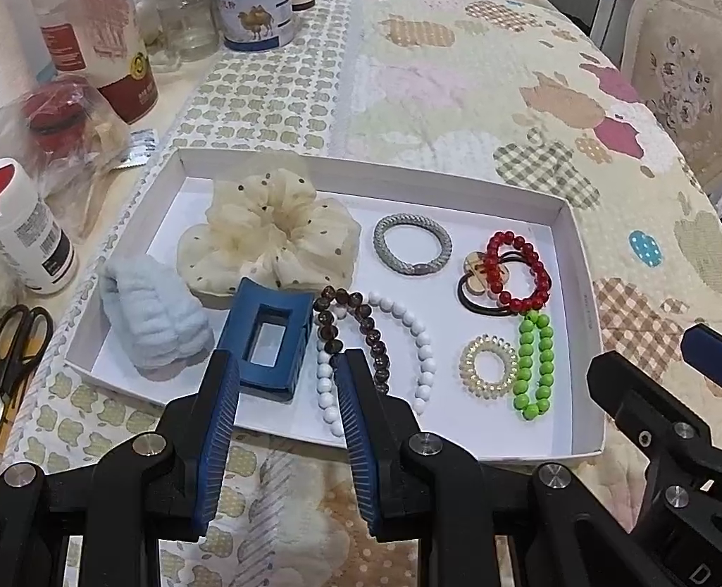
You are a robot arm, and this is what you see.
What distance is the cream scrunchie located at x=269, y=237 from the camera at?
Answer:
About 29 cm
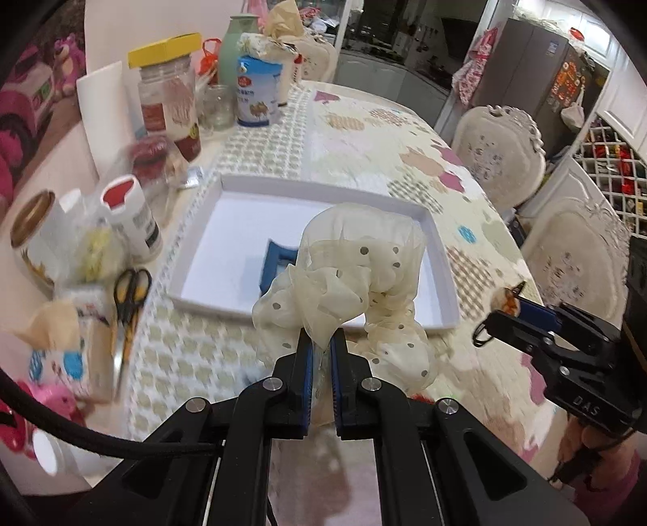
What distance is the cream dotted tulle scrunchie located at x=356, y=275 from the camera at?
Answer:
About 12 cm
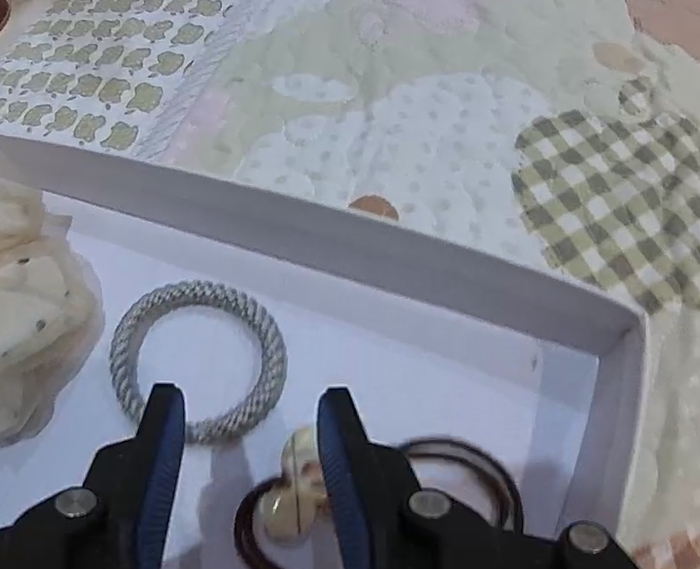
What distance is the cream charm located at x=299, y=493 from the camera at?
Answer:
About 14 cm
